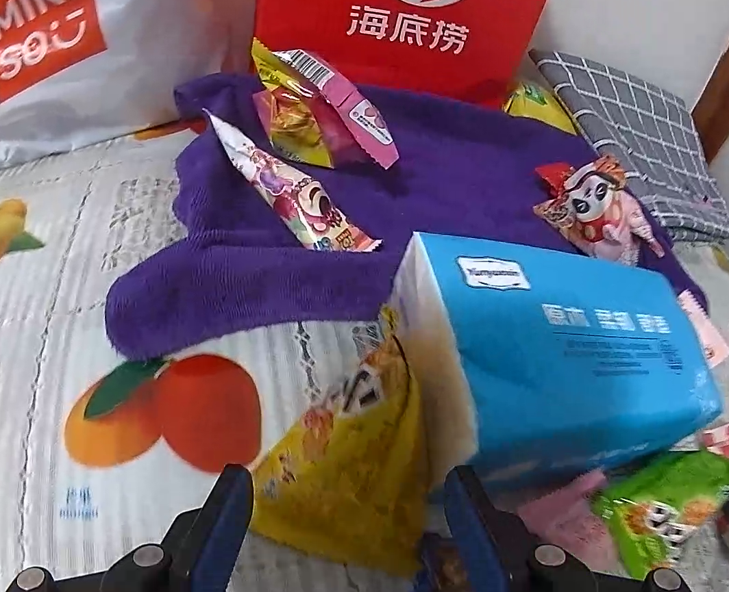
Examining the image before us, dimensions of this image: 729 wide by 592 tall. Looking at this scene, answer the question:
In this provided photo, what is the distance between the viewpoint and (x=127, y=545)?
0.360 ft

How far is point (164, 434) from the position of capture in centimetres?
14.0

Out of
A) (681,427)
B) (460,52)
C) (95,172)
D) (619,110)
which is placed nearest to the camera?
(681,427)

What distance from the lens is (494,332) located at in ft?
0.425

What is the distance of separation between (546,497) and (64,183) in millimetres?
325

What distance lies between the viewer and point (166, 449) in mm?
137

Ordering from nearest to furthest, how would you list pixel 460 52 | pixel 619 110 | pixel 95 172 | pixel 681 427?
pixel 681 427 → pixel 95 172 → pixel 460 52 → pixel 619 110

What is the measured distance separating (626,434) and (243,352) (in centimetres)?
15.8

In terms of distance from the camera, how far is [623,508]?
13.3 centimetres

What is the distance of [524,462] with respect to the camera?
12.3 centimetres

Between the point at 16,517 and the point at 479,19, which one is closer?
the point at 16,517

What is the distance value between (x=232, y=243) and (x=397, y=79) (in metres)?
0.237

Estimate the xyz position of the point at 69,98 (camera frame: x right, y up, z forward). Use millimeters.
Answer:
(-196, 147, 215)

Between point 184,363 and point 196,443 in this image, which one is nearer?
point 196,443

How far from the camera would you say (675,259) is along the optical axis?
0.861ft

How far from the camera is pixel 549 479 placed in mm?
144

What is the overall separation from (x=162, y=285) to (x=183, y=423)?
0.054 m

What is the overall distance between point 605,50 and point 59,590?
26.25 inches

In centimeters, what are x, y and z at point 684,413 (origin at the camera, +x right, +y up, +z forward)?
(13.4, -4.2, 13.4)

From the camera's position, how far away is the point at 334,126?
22.8 centimetres

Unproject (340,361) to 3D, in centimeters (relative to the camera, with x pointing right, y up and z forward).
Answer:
(-1.0, -2.8, 17.9)

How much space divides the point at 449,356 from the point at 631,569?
134mm
